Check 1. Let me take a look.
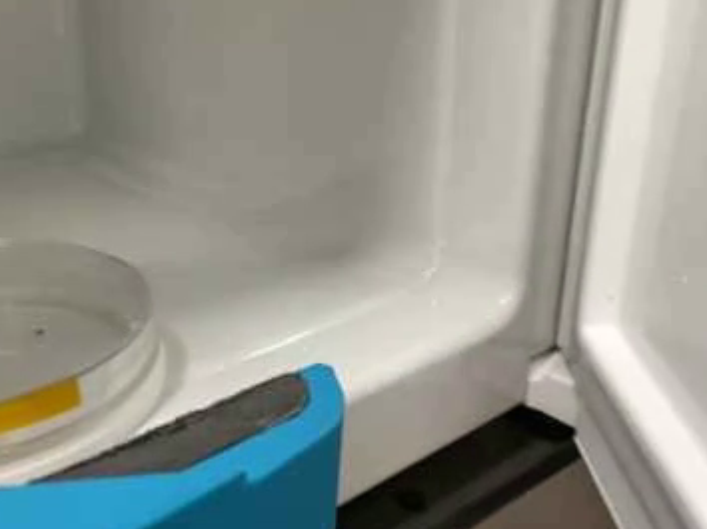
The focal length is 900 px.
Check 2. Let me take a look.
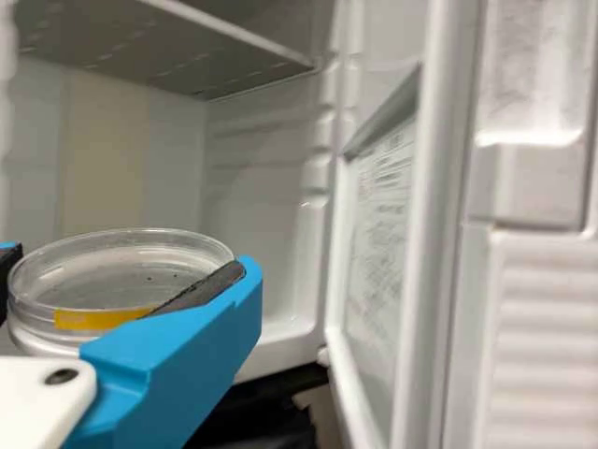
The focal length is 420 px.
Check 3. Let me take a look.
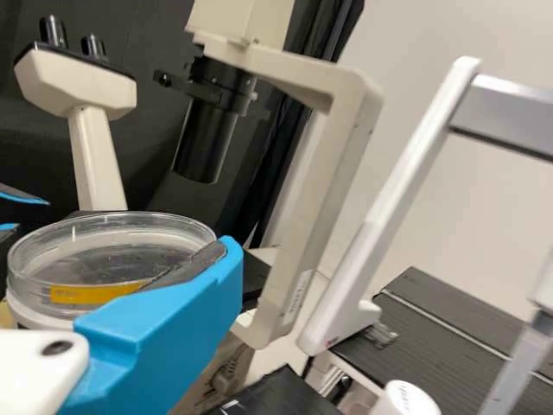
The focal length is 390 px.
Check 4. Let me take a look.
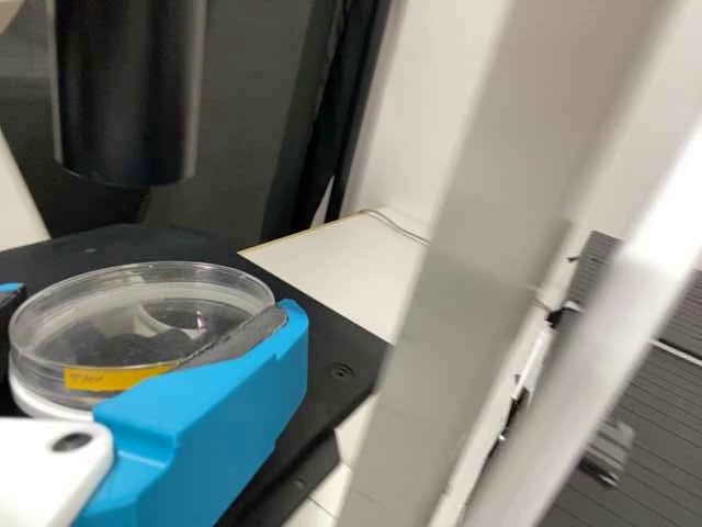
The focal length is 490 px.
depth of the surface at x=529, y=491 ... 18.4 centimeters
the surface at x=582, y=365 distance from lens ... 17.5 centimeters
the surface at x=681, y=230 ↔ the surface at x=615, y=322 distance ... 3.7 centimeters
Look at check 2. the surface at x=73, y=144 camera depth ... 49.1 centimeters
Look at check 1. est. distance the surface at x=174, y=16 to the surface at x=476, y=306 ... 17.6 centimeters
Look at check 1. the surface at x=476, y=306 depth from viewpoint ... 26.5 centimeters
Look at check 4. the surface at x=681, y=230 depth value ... 16.4 centimeters
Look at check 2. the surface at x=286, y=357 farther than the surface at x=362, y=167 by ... 6.4 centimeters
